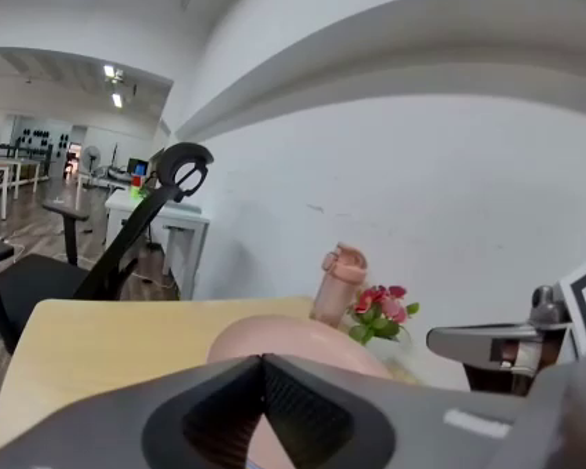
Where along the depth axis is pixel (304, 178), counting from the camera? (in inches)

About 26.7in

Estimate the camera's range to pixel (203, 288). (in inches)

About 44.2in

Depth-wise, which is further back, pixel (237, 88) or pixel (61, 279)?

Pixel (237, 88)

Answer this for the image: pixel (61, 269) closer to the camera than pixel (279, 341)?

No

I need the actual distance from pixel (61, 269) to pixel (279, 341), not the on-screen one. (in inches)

About 39.3in

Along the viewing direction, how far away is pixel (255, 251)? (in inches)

About 31.5in

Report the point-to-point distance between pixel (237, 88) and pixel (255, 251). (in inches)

About 32.6in

